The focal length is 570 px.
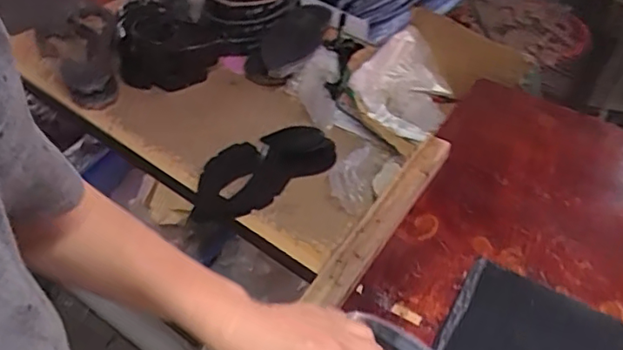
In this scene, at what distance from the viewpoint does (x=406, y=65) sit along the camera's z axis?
1.14m

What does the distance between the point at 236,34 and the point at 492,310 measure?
0.81m

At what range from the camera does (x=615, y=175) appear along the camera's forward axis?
0.79 m

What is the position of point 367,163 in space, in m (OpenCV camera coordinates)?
(0.095, -0.020, 0.962)

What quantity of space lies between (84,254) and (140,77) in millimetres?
732

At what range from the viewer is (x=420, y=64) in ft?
3.71

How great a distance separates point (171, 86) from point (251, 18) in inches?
8.76

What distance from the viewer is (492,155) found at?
78.8cm

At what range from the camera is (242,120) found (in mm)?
1054

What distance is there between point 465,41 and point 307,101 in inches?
14.30

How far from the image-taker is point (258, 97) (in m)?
1.12

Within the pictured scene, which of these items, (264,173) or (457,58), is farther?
(457,58)

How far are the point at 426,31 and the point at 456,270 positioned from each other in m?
0.74

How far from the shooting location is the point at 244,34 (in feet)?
3.86

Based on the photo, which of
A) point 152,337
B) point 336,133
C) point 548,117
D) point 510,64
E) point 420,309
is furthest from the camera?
point 152,337

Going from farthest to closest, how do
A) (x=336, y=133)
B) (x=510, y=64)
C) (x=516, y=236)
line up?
(x=510, y=64) > (x=336, y=133) > (x=516, y=236)

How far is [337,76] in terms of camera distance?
108.6 centimetres

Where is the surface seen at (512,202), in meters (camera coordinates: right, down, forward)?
(0.251, 0.034, 0.710)

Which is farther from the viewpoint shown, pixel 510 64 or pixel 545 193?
pixel 510 64

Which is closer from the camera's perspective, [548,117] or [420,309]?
[420,309]

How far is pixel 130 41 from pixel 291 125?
327 millimetres

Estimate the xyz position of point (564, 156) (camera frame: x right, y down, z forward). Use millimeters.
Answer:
(362, -27, 815)

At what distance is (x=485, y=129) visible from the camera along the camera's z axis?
2.730 feet
